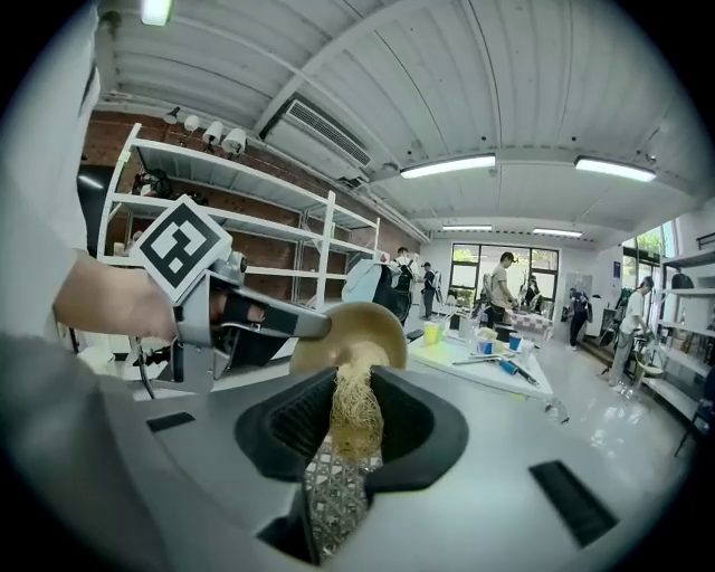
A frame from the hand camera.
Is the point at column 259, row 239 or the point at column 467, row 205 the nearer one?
The point at column 259, row 239
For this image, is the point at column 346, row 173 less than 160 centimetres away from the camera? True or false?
False
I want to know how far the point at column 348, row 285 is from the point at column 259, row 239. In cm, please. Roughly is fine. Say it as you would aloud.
One hundred forty-four centimetres
